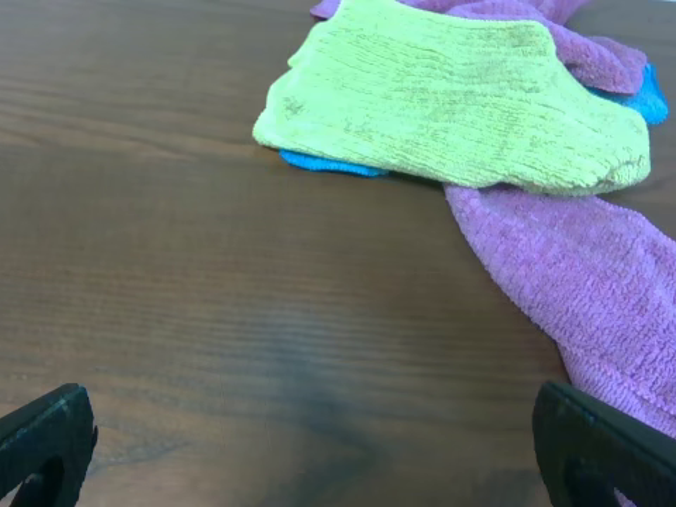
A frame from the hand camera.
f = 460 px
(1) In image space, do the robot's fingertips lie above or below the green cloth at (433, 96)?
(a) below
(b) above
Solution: a
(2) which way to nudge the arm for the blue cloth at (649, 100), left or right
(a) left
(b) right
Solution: b
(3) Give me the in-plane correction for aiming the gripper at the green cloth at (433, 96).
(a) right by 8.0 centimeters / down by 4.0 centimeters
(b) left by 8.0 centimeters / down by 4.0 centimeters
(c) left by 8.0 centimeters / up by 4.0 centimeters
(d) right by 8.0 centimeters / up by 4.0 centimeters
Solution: d
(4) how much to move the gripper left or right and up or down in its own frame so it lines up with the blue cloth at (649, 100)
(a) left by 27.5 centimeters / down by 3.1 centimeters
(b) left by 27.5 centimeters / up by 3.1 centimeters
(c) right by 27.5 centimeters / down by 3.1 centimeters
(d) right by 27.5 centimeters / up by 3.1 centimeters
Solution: d
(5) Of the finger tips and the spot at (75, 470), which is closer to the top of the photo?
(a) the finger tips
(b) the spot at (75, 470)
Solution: a
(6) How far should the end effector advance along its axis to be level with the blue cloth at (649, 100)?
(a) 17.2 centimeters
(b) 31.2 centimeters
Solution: b
